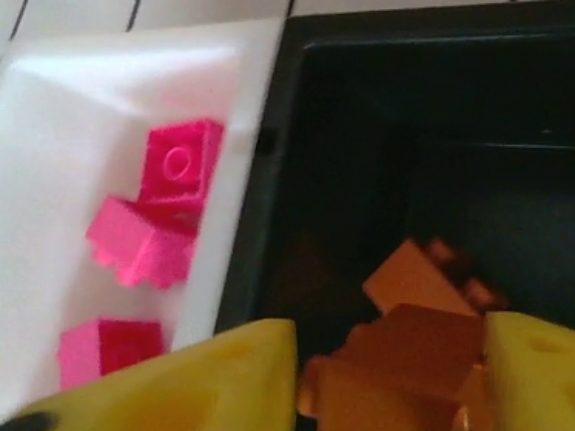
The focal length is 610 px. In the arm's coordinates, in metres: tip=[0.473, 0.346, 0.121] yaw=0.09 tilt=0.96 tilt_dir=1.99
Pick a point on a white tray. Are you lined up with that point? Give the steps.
White tray: at (36, 136)
Spot straight below the gripper: (535, 371)
Error right in the image ~ -0.152 m
Error up in the image ~ 0.081 m
Image right, in the arm's axes = (cos(yaw), sin(yaw)) = (cos(0.09), sin(0.09)) = (0.996, 0.090)
Image up, in the arm's axes = (-sin(yaw), cos(yaw)) = (-0.090, 0.996)
Move = error right * image right + error up * image up = -0.152 * (0.996, 0.090) + 0.081 * (-0.090, 0.996) = (-0.159, 0.067) m
Goal = tip + move = (0.473, 0.346) + (-0.159, 0.067) = (0.314, 0.413) m
Length of the move = sqrt((-0.159)**2 + 0.067**2) = 0.173 m
Lined up (within 0.02 m)? 0.173 >= 0.02, so no
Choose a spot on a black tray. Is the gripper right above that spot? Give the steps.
Black tray: at (527, 11)
Spot straight below the gripper: (535, 371)
Error right in the image ~ 0.024 m
Error up in the image ~ 0.069 m
Image right, in the arm's axes = (cos(yaw), sin(yaw)) = (cos(0.09), sin(0.09)) = (0.996, 0.090)
Image up, in the arm's axes = (-sin(yaw), cos(yaw)) = (-0.090, 0.996)
Move = error right * image right + error up * image up = 0.024 * (0.996, 0.090) + 0.069 * (-0.090, 0.996) = (0.018, 0.071) m
Goal = tip + move = (0.473, 0.346) + (0.018, 0.071) = (0.491, 0.417) m
Length of the move = sqrt(0.018**2 + 0.071**2) = 0.073 m
Lined up (within 0.02 m)? 0.073 >= 0.02, so no
